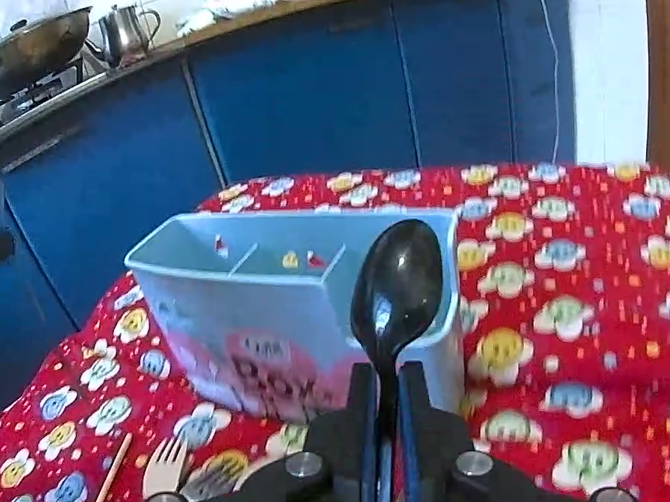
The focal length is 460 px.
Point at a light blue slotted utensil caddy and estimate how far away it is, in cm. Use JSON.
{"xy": [251, 295], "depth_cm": 21.1}
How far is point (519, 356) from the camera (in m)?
0.27
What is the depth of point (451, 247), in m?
0.21
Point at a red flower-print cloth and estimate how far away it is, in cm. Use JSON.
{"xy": [611, 356], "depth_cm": 25.2}
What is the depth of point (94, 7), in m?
0.88
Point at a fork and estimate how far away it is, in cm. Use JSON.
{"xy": [167, 464], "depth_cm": 23.1}
